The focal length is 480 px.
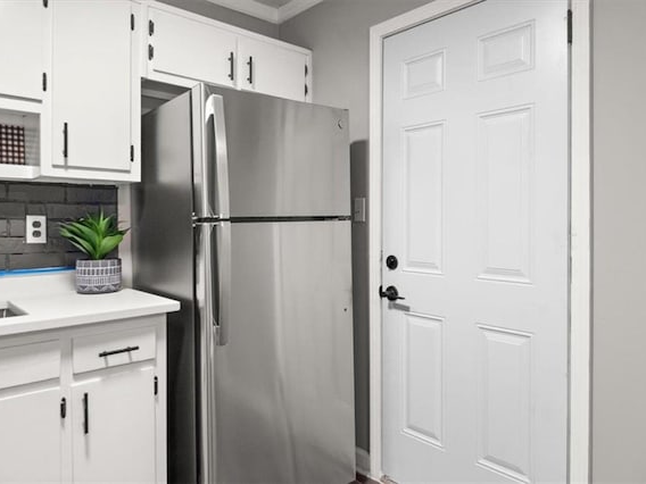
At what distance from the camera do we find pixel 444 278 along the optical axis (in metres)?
2.03

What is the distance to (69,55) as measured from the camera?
5.96 feet

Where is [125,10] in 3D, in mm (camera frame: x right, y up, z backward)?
(-806, 945, -1948)

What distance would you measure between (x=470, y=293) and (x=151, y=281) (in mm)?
1364

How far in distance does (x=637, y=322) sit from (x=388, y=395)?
112cm

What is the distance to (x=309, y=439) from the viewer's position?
2077mm

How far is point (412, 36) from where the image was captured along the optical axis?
2127mm

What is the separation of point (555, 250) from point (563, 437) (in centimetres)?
65

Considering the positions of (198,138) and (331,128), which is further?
(331,128)

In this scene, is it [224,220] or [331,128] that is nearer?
[224,220]

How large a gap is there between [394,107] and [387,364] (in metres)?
1.20

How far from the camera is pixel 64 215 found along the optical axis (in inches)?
83.1

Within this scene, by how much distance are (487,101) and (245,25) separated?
1521 millimetres

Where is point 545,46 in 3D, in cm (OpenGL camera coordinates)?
(77, 68, -169)

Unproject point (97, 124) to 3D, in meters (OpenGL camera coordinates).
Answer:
(-0.90, 0.47, -1.90)

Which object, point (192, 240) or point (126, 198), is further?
point (126, 198)

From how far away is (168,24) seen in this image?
2089mm

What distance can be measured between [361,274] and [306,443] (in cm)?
82

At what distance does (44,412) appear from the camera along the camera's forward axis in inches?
60.7

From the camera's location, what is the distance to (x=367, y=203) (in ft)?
7.67

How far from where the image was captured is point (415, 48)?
211 cm
